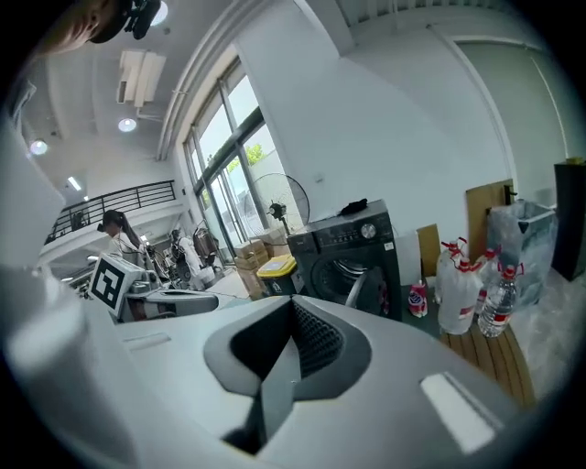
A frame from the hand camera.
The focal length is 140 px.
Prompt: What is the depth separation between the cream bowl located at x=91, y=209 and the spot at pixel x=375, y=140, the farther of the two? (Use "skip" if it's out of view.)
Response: skip

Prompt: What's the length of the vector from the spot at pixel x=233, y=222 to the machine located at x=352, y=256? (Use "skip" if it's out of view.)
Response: 2.95 metres

